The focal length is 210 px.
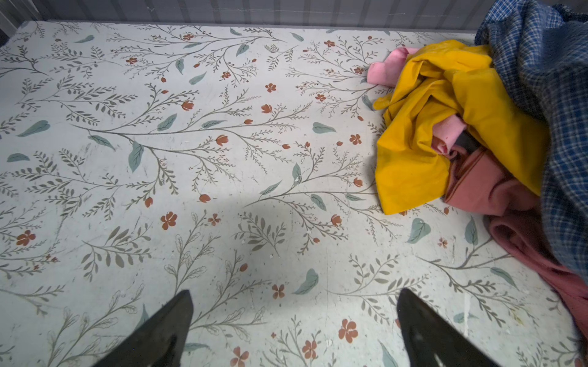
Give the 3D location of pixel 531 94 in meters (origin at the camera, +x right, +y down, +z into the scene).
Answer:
(0.221, -0.077, 0.191)

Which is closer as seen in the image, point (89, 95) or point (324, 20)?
point (89, 95)

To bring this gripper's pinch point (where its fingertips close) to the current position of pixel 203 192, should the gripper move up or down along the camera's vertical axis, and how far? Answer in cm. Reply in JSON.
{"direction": "up", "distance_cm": 4.1}

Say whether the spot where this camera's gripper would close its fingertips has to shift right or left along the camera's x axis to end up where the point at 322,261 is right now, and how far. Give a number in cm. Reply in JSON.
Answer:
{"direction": "right", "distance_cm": 2.8}

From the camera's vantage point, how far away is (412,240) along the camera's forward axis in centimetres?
21.8

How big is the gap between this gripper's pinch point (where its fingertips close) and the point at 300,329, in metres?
0.109

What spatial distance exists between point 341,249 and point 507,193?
0.176 metres

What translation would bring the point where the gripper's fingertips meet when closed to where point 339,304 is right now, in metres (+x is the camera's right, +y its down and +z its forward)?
(0.042, 0.054, 0.095)

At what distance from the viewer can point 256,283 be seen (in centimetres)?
19.2

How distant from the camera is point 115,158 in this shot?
9.36 inches

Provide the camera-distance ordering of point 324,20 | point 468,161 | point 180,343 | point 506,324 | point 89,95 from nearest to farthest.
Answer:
point 180,343 < point 506,324 < point 468,161 < point 89,95 < point 324,20

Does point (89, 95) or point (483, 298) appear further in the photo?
point (89, 95)

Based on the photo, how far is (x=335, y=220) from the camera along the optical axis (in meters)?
0.223

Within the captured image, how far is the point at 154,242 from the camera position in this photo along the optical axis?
20.2cm

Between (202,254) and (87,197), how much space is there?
0.457 feet

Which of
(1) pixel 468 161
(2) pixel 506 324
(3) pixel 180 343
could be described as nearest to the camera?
(3) pixel 180 343

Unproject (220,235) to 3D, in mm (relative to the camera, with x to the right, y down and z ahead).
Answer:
(-74, 50, 208)

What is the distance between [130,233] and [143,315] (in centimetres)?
7.3

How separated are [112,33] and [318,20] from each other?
0.357 meters

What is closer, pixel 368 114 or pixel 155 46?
pixel 368 114

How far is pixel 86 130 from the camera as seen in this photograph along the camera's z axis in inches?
9.90

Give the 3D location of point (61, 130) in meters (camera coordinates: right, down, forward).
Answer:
(-0.282, -0.060, 0.249)

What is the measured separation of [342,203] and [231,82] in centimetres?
22.8

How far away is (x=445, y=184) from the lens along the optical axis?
240 millimetres

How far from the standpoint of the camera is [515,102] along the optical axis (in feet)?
0.663

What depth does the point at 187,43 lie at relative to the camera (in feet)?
1.096

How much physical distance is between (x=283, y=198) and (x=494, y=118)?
0.218m
